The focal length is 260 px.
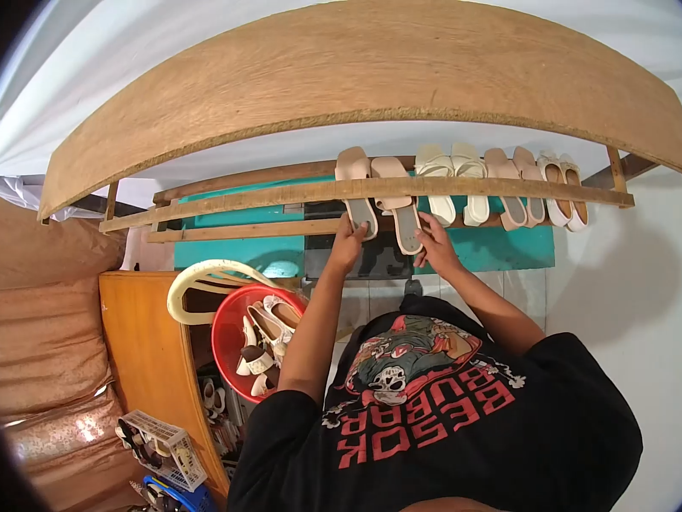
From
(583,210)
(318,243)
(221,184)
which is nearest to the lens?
(583,210)

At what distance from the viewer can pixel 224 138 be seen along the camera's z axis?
0.225 metres

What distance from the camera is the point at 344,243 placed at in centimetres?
53.2

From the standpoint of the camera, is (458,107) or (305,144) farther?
(305,144)

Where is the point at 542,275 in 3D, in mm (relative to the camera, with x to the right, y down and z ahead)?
(1197, 120, 1230)

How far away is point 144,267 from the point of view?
1.816m

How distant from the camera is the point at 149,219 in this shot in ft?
1.689

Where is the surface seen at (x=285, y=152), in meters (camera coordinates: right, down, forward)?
(-0.177, -0.315, 0.754)

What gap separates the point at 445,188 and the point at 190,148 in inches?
15.00

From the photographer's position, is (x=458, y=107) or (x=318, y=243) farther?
(x=318, y=243)

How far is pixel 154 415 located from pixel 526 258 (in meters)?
1.738

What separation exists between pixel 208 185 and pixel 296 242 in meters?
0.364

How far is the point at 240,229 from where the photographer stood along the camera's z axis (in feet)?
2.400

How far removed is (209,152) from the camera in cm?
78.9

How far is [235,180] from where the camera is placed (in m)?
0.752

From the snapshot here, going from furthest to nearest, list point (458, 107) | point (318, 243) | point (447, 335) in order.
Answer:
point (318, 243) → point (447, 335) → point (458, 107)

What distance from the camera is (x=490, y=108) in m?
0.174

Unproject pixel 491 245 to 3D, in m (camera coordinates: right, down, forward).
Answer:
(0.498, -0.035, 0.770)

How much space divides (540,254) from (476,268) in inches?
10.00

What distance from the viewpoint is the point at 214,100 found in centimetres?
22.5

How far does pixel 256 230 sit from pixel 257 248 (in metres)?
0.191

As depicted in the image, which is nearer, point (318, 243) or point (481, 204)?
point (481, 204)

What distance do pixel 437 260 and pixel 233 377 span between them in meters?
0.887
